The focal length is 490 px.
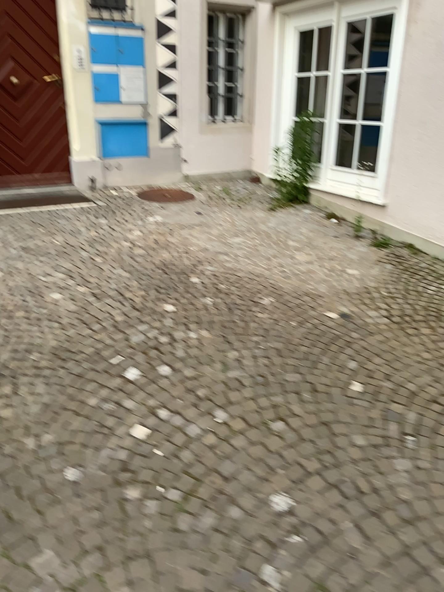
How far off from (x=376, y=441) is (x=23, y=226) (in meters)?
3.68

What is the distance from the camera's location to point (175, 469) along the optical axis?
2018 mm

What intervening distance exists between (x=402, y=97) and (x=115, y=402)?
3.60 meters

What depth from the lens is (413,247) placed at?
14.7 feet

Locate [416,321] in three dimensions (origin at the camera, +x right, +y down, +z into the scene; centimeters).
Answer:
(127, 18, 325)

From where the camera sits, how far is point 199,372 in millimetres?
2625

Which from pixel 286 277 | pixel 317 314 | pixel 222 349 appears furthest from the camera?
pixel 286 277

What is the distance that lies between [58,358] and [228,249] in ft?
6.47

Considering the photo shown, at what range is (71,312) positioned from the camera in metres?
3.13

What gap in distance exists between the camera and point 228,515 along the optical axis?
182cm

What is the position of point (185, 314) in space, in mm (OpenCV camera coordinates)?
(-244, 130, 3178)

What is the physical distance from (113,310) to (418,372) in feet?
6.13

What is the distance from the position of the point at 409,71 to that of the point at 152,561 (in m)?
4.22

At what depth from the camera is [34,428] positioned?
221 centimetres

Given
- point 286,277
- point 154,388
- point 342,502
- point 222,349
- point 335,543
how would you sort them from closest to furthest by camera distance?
1. point 335,543
2. point 342,502
3. point 154,388
4. point 222,349
5. point 286,277

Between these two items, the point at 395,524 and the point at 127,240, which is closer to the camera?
the point at 395,524

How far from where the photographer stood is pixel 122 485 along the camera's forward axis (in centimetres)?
193

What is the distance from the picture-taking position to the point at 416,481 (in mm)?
2004

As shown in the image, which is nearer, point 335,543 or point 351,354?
point 335,543

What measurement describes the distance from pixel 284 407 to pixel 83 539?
1.08 m

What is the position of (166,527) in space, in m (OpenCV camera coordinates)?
(-0.20, 0.83, 1.77)

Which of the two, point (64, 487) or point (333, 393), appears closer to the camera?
point (64, 487)

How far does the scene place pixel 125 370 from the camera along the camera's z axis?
8.59ft
